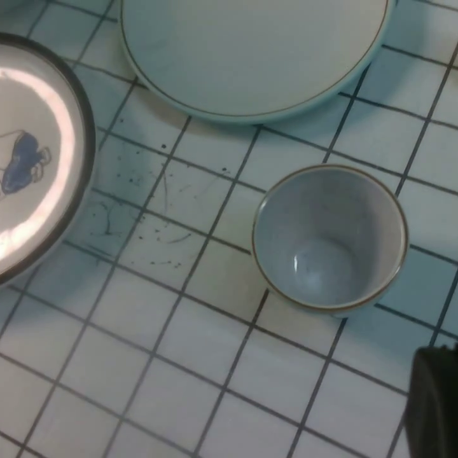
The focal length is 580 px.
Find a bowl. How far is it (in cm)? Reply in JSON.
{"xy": [331, 231], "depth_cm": 33.1}
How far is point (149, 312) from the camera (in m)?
0.352
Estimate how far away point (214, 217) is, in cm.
36.4
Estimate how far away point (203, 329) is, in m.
0.343
